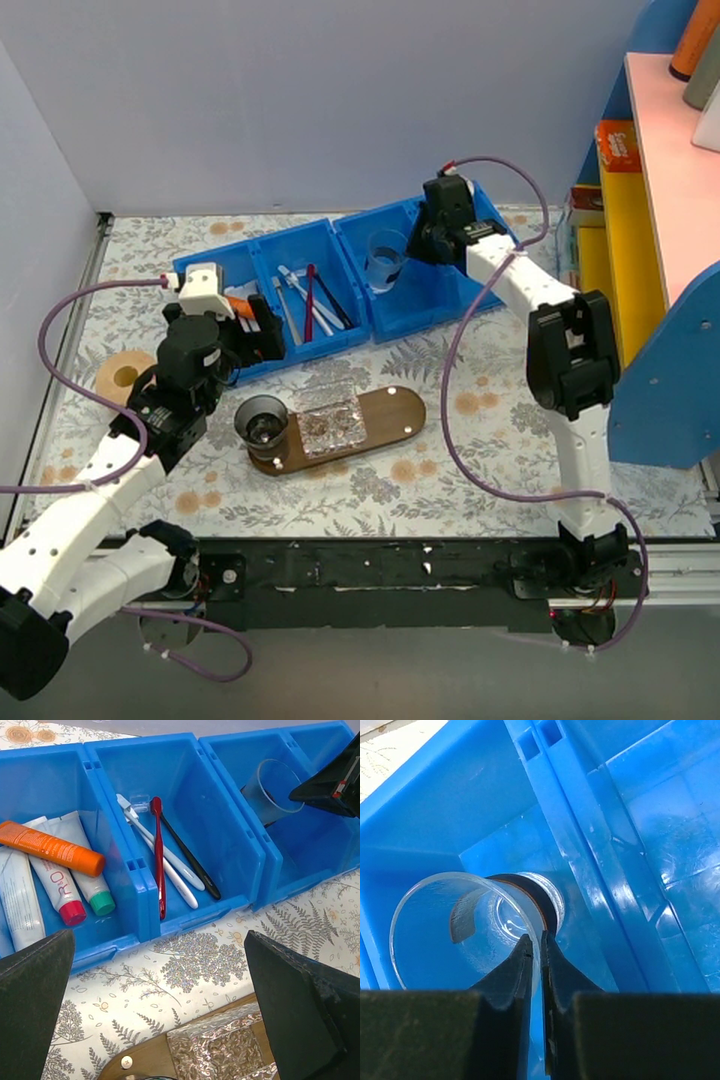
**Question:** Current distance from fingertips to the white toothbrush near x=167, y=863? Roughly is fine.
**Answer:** 0.28 m, roughly.

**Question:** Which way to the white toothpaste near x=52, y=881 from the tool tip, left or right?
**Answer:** Going by the photo, left.

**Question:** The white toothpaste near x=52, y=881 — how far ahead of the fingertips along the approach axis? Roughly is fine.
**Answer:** 0.16 m in the pointing direction.

